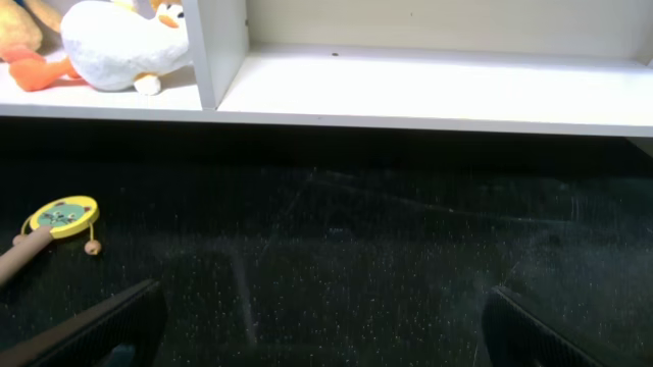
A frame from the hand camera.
Input: Which vertical rule-of-thirds line is the white duck at (x=121, y=46) farther from: right or left?
Output: right
Input: To widen the gap between the white duck at (x=121, y=46) and the divider at (x=220, y=51) by moving only the divider at (x=220, y=51), should it be shoved right or left in the image?
Output: right
Input: Does a push to the right in the image carry the rattle drum at (x=56, y=221) toward or away from the divider at (x=220, y=51)?
Output: toward
